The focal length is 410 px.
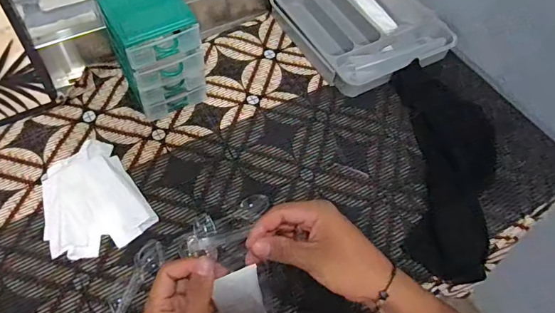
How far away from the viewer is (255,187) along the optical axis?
30.00 inches

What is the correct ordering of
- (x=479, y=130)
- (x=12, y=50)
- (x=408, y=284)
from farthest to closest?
1. (x=479, y=130)
2. (x=12, y=50)
3. (x=408, y=284)

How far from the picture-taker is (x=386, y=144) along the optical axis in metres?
0.839

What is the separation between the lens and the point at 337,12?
0.985m

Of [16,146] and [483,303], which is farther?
[483,303]

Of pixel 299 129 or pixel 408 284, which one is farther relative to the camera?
pixel 299 129

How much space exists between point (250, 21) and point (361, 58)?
0.960ft

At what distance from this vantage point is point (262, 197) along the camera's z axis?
2.430ft

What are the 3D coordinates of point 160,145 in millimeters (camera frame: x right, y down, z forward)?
(-228, -23, 797)

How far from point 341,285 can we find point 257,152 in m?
0.448

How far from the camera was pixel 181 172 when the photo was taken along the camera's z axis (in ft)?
2.523

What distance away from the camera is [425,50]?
914 mm

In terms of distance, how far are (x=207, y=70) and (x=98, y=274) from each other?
46.9cm

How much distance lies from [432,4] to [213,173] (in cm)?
77.0

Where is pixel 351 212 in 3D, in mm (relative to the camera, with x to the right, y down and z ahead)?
(132, 100, 758)

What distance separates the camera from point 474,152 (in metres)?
0.832

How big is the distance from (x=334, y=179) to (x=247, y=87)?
0.279m

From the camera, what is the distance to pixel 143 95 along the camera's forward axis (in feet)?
2.460

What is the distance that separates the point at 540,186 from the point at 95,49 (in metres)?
0.945

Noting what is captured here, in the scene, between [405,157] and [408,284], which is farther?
[405,157]

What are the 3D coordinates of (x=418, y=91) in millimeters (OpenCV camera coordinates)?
(304, -141, 889)

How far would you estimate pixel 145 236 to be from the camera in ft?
2.288

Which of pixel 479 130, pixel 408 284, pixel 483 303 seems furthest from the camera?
pixel 483 303
